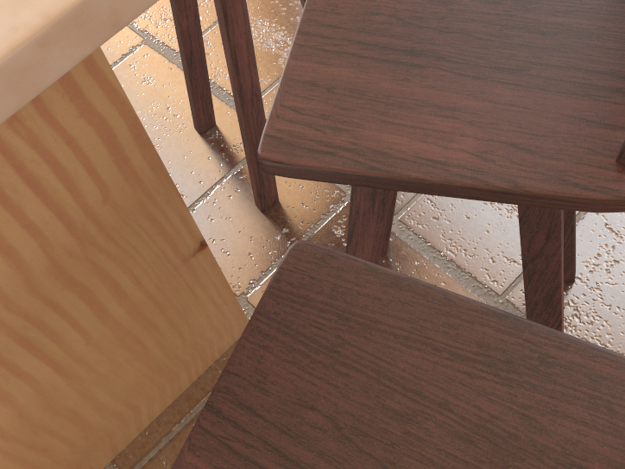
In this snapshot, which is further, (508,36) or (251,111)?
(251,111)

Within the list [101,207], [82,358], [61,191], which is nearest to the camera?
[61,191]

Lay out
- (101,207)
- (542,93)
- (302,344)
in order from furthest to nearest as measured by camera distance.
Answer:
(101,207), (542,93), (302,344)

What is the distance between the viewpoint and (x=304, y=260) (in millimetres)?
790

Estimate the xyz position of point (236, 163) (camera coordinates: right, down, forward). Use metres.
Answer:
(-0.19, -0.18, 1.92)

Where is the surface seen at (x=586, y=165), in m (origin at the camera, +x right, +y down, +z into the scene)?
(0.28, -0.07, 0.80)

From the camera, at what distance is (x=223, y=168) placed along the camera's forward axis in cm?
192

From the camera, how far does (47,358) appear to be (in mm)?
1221

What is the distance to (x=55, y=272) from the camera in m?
1.11

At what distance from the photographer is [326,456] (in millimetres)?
691

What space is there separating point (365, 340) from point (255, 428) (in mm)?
132

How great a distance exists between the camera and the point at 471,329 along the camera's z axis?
730 mm

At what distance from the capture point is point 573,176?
79 centimetres

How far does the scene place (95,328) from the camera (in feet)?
4.16

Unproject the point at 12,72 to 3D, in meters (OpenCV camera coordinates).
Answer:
(-0.17, -0.09, 0.43)

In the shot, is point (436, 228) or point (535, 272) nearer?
point (535, 272)

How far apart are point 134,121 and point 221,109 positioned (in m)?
0.99

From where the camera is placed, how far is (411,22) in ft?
3.04

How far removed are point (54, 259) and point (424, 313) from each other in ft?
1.95

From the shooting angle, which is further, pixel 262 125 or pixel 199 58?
pixel 199 58

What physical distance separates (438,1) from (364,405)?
508mm

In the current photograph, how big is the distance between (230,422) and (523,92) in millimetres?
473

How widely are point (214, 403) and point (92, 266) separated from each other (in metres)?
0.51
